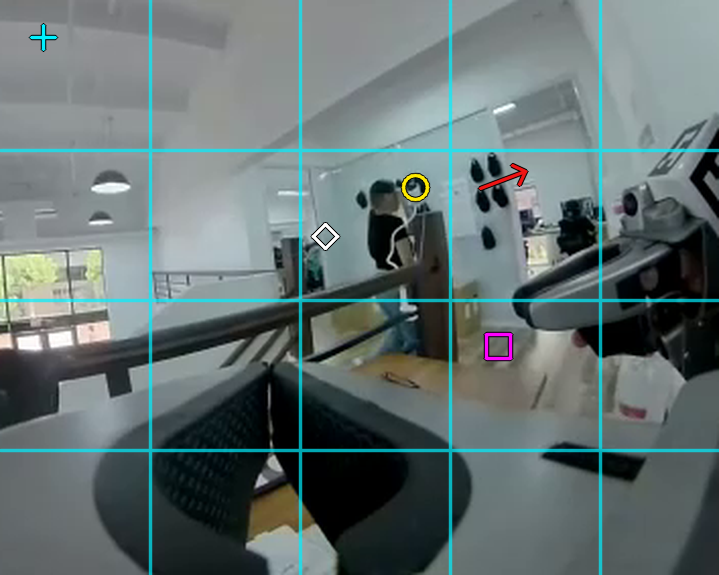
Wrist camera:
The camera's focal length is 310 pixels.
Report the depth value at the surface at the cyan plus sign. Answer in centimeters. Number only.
128
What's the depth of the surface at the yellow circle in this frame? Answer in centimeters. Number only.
384
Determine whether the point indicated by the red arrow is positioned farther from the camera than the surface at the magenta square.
yes
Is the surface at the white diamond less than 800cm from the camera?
yes
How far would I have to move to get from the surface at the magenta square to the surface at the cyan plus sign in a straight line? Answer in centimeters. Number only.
553
